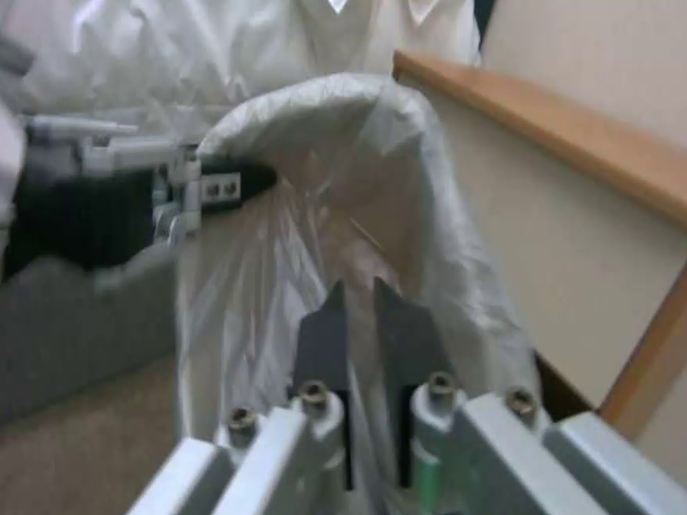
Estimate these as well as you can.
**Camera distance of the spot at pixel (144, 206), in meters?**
0.153 meters

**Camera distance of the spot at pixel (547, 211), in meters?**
0.400 meters

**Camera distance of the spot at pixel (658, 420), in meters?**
0.621 meters

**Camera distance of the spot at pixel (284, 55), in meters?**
0.447 meters

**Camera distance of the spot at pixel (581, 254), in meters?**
0.378 meters

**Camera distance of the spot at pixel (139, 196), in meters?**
0.151 meters

